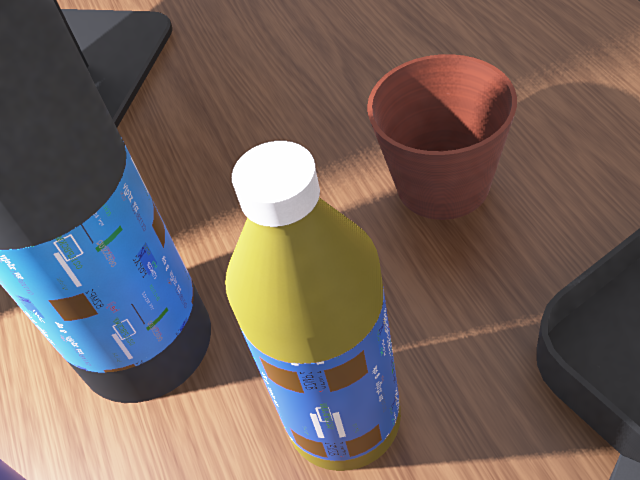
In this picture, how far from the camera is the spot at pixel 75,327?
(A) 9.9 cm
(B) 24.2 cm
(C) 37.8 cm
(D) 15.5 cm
(C)

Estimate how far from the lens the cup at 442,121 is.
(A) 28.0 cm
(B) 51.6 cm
(B)

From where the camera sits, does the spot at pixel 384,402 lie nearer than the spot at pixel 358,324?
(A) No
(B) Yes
(A)

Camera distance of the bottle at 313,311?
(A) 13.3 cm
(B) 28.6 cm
(B)

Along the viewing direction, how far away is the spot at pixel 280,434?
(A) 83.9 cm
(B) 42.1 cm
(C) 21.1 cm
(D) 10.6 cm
(B)

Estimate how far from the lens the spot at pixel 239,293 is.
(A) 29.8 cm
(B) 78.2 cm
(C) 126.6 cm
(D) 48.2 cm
(A)

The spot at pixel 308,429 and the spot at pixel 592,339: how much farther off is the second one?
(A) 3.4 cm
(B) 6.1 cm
(B)

